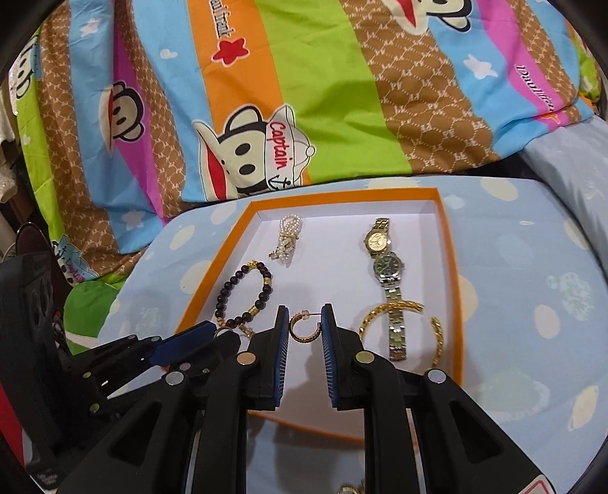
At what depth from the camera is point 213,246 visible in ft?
0.95

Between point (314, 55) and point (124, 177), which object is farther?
point (124, 177)

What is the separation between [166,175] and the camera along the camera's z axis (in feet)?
1.45

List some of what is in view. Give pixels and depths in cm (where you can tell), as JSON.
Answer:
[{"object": "orange tray", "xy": [448, 266], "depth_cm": 15.0}, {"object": "gold hoop earring", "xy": [303, 328]}, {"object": "dark bead bracelet", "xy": [243, 298]}, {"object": "gold bangle", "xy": [403, 331]}]

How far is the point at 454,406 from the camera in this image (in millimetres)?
51

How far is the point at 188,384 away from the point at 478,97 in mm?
446

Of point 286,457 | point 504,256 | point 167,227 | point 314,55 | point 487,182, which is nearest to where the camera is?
point 286,457

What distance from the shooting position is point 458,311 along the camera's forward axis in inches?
4.59

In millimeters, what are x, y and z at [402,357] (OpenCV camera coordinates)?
(63, 66, 133)

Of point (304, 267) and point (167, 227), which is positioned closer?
point (304, 267)

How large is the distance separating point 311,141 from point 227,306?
28.2 cm

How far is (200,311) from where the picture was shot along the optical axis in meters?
0.20

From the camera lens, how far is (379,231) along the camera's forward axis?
197 millimetres

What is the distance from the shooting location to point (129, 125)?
407 millimetres

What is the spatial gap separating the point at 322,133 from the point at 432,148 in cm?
17.0

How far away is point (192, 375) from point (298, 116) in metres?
0.37

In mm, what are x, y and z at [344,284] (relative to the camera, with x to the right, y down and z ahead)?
(32, 23, 191)

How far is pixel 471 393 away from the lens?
0.10 m
